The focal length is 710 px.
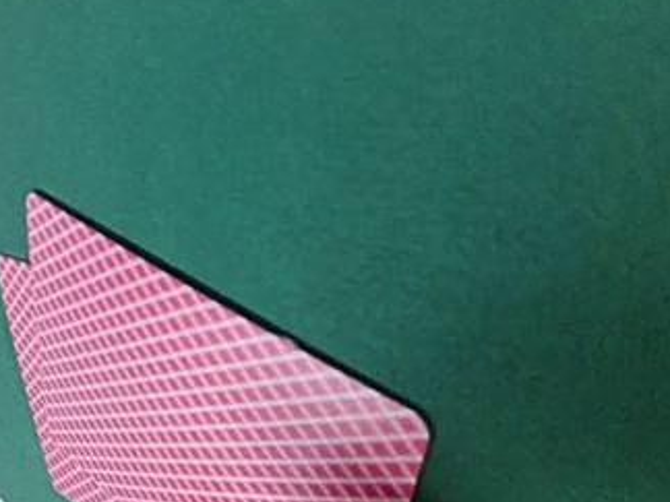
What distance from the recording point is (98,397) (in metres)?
0.13

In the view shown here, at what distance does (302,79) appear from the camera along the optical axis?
0.08 m

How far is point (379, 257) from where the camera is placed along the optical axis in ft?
0.27

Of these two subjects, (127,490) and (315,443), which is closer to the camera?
(315,443)

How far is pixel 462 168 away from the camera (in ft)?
0.24

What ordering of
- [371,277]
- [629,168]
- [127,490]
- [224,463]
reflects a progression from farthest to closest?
1. [127,490]
2. [224,463]
3. [371,277]
4. [629,168]

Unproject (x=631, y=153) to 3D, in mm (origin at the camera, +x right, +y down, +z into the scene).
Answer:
(27, -9, 61)

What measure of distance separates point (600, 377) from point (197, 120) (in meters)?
0.06

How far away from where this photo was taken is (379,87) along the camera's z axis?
0.246 ft

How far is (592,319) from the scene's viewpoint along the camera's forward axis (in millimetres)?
68

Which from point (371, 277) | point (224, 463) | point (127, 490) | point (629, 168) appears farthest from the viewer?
point (127, 490)

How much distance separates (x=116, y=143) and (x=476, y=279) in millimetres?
61

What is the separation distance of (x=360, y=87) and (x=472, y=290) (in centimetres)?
2.5

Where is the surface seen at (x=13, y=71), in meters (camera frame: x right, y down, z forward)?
(-0.059, -0.033, 0.119)

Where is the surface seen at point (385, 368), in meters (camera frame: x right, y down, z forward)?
(0.006, 0.014, 0.087)

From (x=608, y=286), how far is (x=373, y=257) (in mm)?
28

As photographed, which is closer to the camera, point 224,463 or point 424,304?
point 424,304

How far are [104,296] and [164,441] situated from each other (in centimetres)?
2.8

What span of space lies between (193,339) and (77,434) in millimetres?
56

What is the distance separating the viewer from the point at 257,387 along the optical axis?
4.01 inches

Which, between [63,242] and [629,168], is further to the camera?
[63,242]

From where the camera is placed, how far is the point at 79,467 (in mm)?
150

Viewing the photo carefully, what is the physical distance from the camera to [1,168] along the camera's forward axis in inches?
5.22
